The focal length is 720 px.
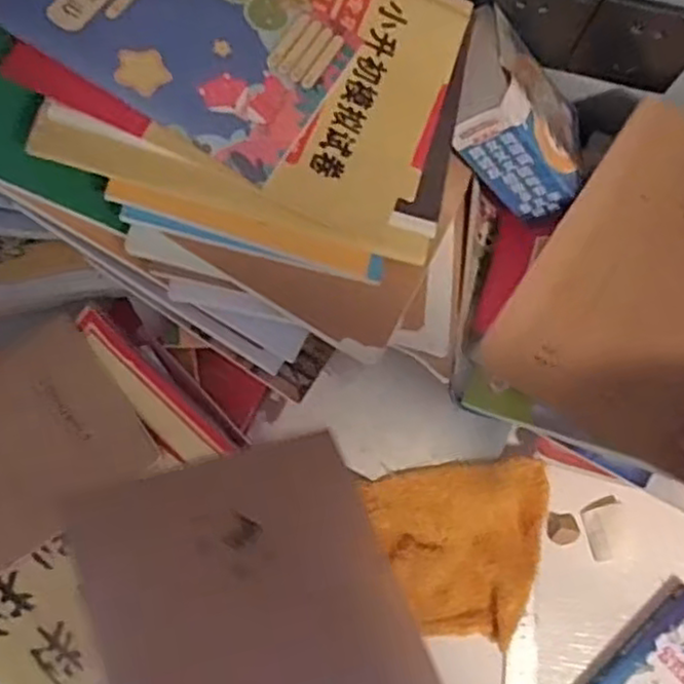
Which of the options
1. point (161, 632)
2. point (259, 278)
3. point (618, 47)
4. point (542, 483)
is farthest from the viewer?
point (542, 483)

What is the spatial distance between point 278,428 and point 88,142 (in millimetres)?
282

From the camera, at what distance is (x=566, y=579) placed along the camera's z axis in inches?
24.37

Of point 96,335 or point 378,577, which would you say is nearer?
point 378,577

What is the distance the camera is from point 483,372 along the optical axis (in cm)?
57.3

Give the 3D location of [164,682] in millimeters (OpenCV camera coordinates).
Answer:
(-93, 179, 376)

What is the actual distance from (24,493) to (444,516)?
0.346 m

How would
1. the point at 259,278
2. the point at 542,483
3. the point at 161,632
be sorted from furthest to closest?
the point at 542,483
the point at 259,278
the point at 161,632

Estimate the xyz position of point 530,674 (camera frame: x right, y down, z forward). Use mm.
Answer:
(159, 281, 604)

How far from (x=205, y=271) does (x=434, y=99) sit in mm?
202

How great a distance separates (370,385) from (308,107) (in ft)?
0.780

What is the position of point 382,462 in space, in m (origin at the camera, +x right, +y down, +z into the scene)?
(0.034, 0.102, 0.604)

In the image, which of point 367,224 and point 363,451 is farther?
point 363,451

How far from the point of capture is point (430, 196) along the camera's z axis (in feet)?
1.630

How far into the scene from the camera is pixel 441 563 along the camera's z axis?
60.3cm

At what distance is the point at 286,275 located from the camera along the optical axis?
1.495ft

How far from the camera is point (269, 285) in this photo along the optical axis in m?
0.456

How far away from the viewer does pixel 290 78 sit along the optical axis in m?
0.476

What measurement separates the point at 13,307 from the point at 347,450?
11.72 inches

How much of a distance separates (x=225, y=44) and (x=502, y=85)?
0.619 ft

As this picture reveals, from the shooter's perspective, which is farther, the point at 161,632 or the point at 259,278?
the point at 259,278

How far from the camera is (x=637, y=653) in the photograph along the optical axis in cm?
59.6

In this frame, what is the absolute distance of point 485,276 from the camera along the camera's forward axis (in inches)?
23.83
